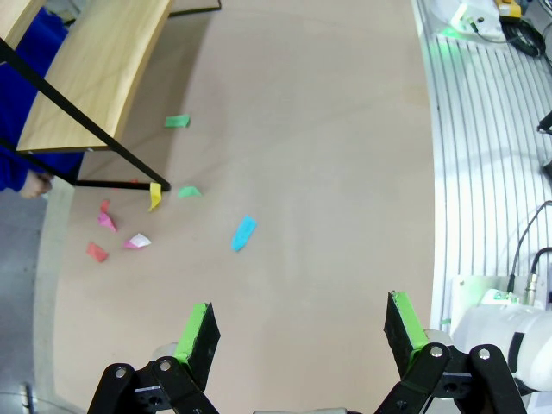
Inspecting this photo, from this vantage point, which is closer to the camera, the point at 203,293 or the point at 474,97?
the point at 203,293

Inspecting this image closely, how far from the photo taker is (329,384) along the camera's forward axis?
0.37m

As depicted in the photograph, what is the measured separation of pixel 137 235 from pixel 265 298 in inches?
8.59

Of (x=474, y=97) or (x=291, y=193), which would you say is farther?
(x=474, y=97)

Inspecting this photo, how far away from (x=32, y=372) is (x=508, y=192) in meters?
2.39

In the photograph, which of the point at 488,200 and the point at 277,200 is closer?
the point at 277,200

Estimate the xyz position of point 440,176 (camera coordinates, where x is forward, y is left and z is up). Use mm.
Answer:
(566, -319, 72)

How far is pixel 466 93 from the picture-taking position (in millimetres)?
601

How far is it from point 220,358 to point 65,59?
19.71 inches

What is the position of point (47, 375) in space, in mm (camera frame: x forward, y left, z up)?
(1294, 1368, -960)

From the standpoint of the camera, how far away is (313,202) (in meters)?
0.43

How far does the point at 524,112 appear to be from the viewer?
0.57 meters

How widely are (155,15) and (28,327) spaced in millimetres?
1973

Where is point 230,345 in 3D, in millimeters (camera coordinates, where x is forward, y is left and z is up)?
(397, 67, -180)

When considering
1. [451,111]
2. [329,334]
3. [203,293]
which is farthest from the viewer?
[451,111]

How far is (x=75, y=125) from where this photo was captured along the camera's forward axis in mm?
319

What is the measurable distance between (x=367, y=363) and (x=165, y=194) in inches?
15.01

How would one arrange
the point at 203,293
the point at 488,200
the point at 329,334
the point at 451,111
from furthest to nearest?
the point at 451,111
the point at 488,200
the point at 203,293
the point at 329,334

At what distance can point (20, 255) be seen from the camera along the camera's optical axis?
1.49 metres

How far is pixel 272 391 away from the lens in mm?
377

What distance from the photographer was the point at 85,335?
1.374 feet

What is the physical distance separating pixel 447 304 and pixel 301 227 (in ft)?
1.07

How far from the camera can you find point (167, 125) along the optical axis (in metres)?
0.49
